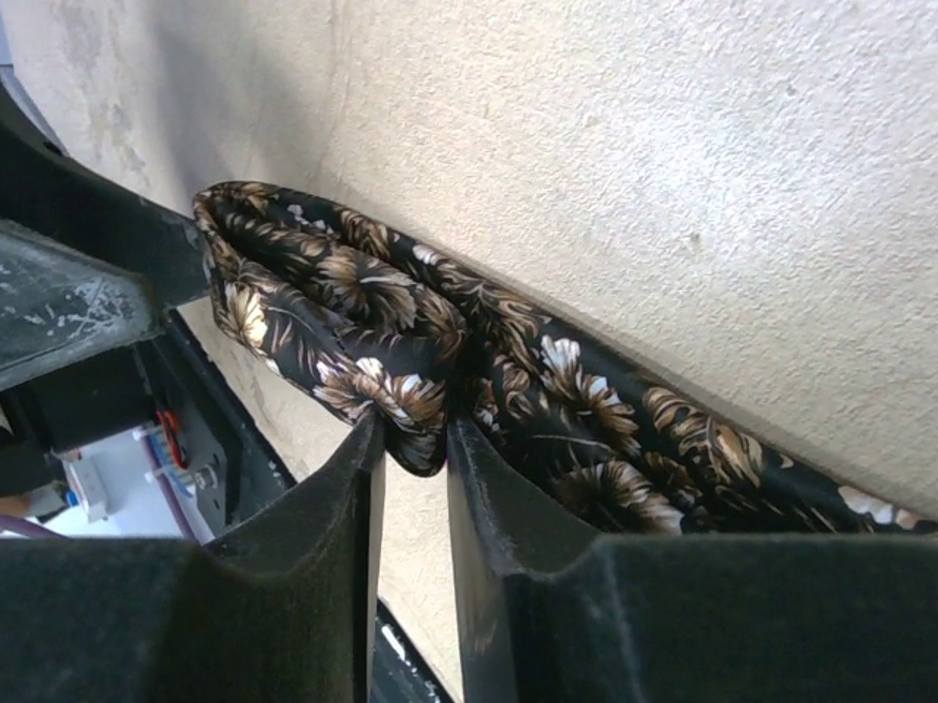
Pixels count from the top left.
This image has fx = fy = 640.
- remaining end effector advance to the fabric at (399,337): 0.7 centimeters
